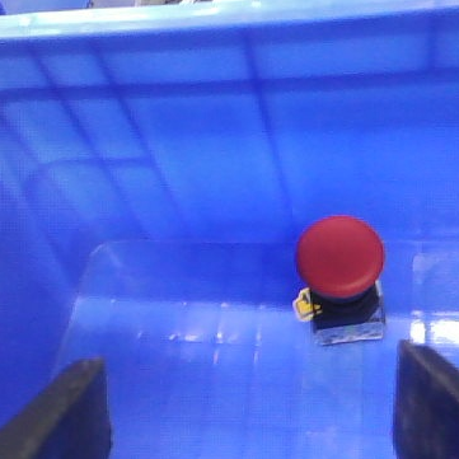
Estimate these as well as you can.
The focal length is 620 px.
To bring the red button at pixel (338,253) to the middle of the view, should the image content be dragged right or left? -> Left
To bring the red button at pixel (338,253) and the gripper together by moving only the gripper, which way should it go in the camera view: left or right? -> Right
